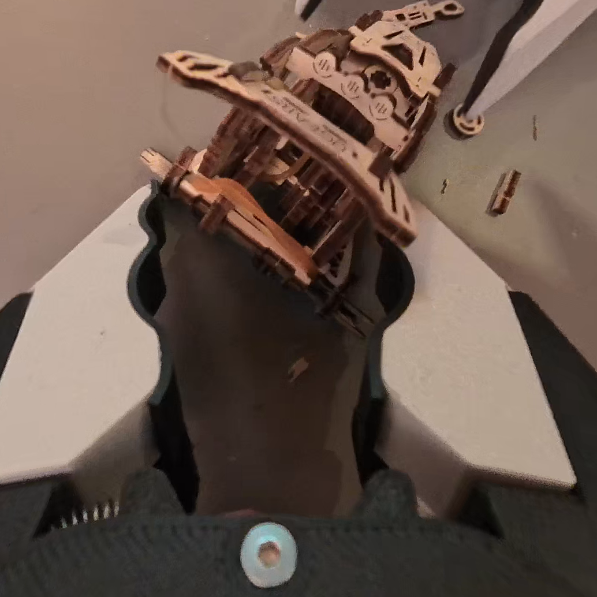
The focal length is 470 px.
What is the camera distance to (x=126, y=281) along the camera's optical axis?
9.1 centimetres

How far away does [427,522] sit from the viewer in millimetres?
57

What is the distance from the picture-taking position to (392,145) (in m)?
0.118

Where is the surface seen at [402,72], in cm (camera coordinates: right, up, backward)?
(3.3, 7.2, -14.0)

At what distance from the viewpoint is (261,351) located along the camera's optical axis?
0.153 meters

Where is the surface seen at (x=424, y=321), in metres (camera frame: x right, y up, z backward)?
(0.022, -0.003, -0.086)

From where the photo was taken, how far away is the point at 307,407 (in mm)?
156

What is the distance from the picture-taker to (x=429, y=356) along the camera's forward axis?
80 mm

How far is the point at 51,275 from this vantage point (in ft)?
0.302

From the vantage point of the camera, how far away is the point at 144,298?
99 millimetres

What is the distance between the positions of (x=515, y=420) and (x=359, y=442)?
0.296 ft

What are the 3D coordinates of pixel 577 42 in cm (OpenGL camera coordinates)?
(12.0, 11.2, -19.4)

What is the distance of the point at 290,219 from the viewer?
0.124 meters
